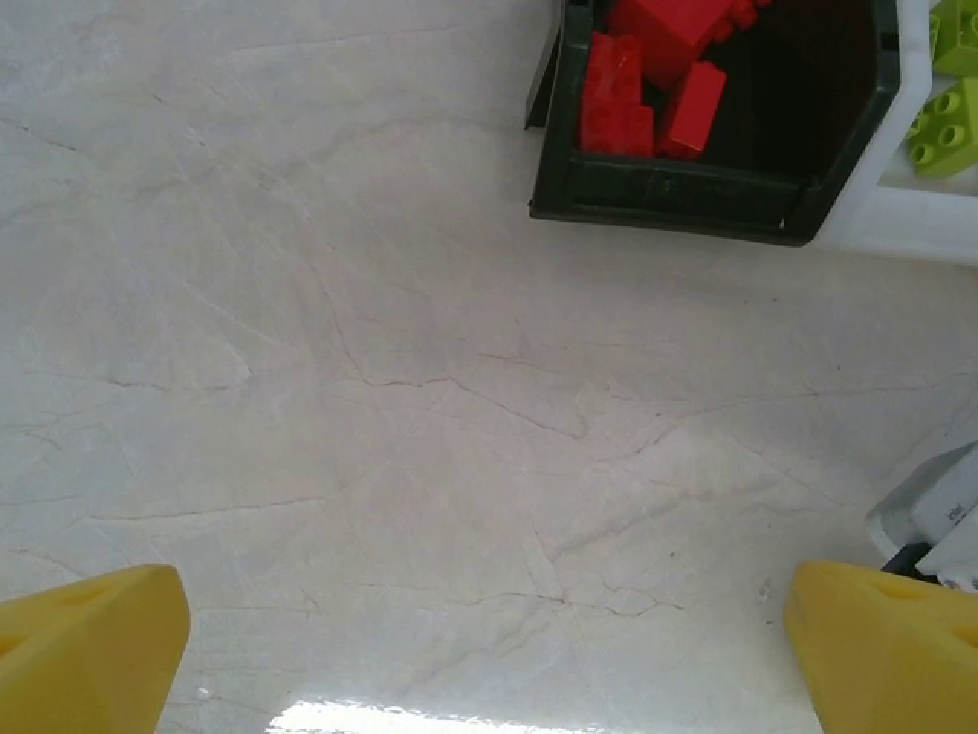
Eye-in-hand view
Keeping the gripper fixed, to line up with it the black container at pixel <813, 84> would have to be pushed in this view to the left.
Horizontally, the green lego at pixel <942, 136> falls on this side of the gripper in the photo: right
